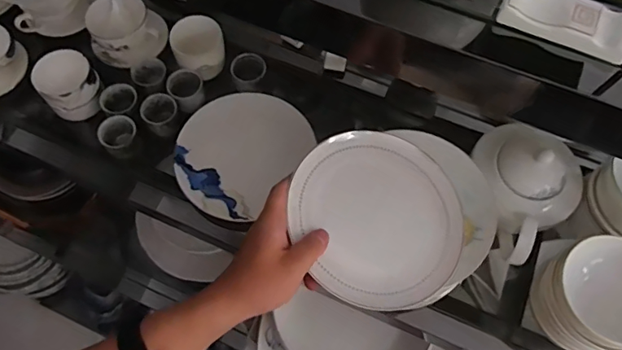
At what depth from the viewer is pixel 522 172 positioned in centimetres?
56.7

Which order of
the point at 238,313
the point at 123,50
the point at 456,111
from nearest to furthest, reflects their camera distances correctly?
the point at 238,313 < the point at 123,50 < the point at 456,111

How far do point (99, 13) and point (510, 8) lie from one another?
61.6 centimetres

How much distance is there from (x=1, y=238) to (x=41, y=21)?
0.92 meters

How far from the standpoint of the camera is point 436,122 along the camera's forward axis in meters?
0.82

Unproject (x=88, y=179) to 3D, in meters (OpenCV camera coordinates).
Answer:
(-0.439, 0.009, 0.960)

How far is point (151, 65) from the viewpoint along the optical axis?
0.71 m

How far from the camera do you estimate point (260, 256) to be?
1.422ft

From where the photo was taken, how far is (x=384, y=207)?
52.1cm

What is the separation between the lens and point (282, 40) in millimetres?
776

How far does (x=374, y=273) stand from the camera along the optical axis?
0.48 m

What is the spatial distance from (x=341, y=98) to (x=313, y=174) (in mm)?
519

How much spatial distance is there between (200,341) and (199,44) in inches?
16.43

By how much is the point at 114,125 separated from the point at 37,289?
3.217 feet

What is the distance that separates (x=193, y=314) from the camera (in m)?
0.42

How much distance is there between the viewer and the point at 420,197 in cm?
52.8

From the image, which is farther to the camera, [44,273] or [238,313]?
[44,273]

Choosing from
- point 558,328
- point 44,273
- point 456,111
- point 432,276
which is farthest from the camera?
point 44,273

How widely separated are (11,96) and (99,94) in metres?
0.17

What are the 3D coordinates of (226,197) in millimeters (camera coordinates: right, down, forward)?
(-109, 29, 632)

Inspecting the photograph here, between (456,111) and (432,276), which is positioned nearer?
(432,276)

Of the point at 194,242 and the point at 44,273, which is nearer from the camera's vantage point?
the point at 194,242

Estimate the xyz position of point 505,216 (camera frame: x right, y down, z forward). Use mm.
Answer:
(231, 50, 578)
